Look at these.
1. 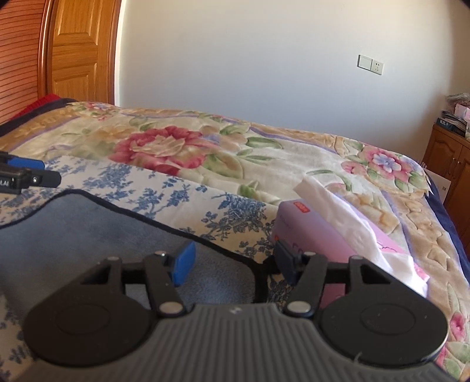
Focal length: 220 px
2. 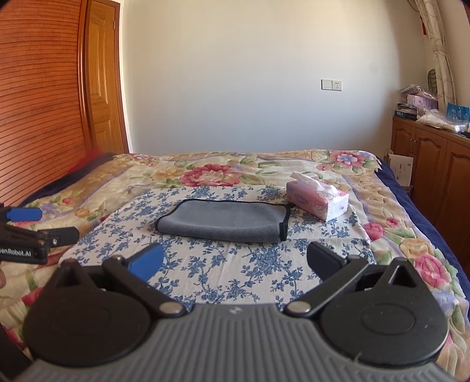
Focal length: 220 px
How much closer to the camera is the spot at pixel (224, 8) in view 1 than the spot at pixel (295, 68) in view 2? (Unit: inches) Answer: 16.7 inches
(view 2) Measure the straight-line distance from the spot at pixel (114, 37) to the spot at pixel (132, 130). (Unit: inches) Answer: ~40.6 inches
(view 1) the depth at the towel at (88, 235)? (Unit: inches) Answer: ~7.7 inches
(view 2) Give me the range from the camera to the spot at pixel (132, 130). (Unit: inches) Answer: ~78.1 inches
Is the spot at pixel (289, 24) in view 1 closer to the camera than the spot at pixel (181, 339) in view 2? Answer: No
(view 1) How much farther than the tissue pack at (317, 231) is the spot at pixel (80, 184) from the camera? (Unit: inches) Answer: ~4.6 inches
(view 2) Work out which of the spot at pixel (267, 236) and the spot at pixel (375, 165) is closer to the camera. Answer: The spot at pixel (267, 236)
